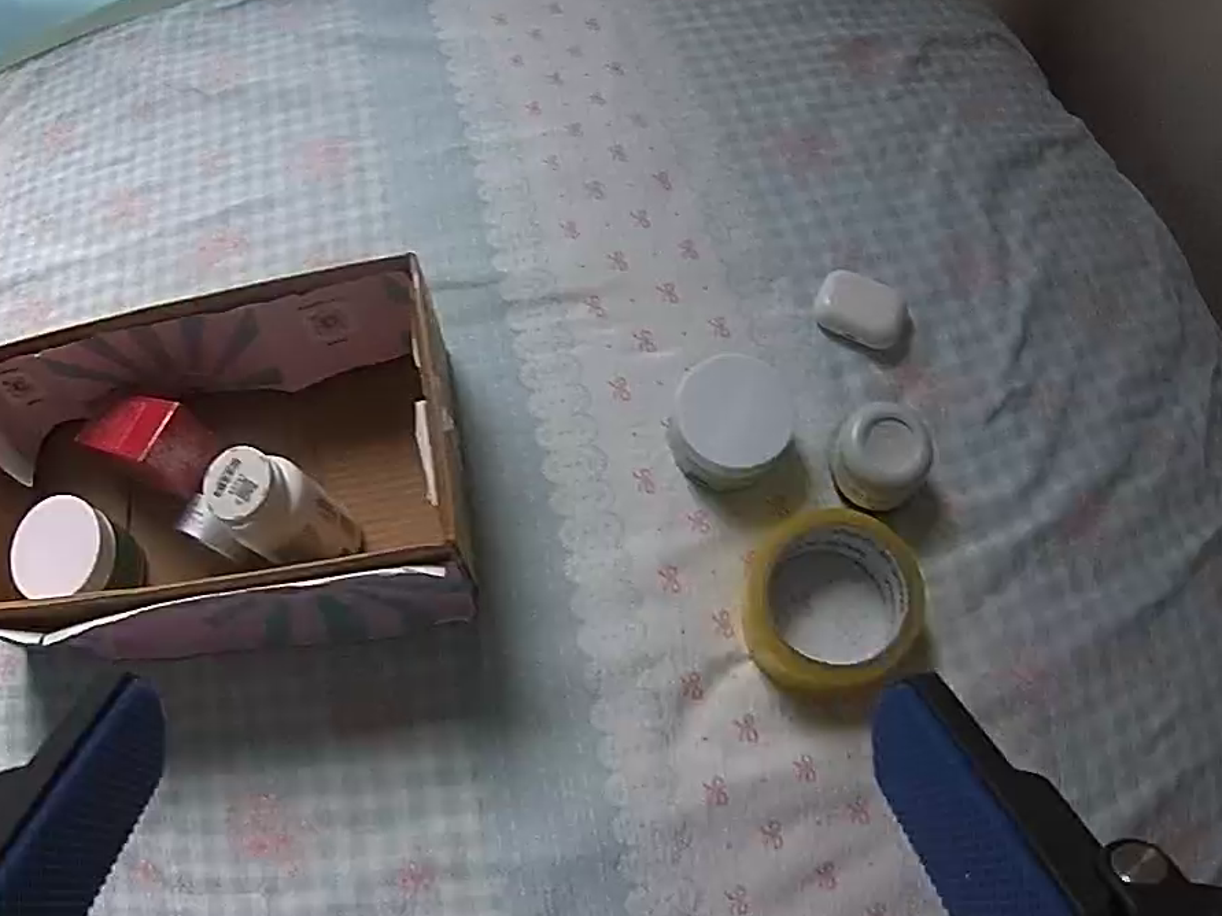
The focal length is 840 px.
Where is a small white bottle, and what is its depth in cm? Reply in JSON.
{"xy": [262, 498], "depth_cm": 38.4}
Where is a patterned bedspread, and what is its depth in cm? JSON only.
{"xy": [513, 894], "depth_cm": 38.6}
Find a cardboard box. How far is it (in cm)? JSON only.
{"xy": [322, 368], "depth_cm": 50.9}
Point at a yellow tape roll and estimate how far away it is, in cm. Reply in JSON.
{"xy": [849, 616], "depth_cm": 43.0}
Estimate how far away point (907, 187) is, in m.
0.53
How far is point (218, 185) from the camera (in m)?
0.61
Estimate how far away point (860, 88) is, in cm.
57.4
